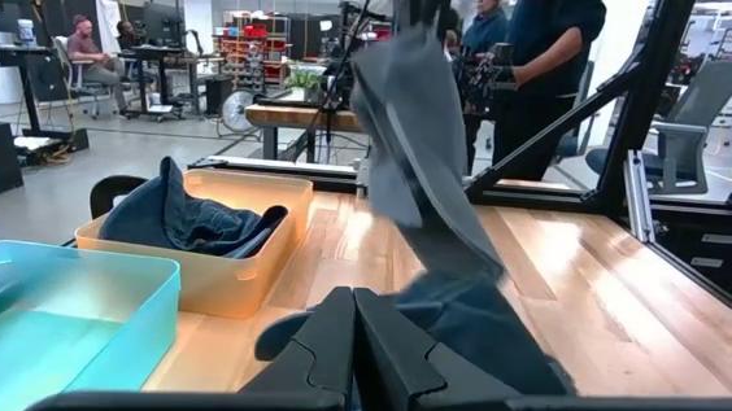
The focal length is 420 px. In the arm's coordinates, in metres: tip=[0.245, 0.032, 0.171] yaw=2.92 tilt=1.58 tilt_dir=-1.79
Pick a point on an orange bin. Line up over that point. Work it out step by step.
Orange bin: at (208, 266)
Where the gripper would land: below the picture
Gap right in the picture ≈ -0.108 m
Gap up in the picture ≈ 0.246 m
Picture right, in the arm's axes = (cos(yaw), sin(yaw)) = (cos(2.92), sin(2.92)) = (-0.976, 0.220)
Picture up, in the arm's axes = (-sin(yaw), cos(yaw)) = (-0.220, -0.976)
Move = gap right × picture right + gap up × picture up = -0.108 × (-0.976, 0.220) + 0.246 × (-0.220, -0.976) = (0.051, -0.264) m
New position = tip + move = (0.245, 0.032) + (0.051, -0.264) = (0.296, -0.232) m
Distance to move = √(0.051² + (-0.264)²) = 0.269 m
Lined up to begin with (within 0.02 m)? 0.269 ≥ 0.02, so no
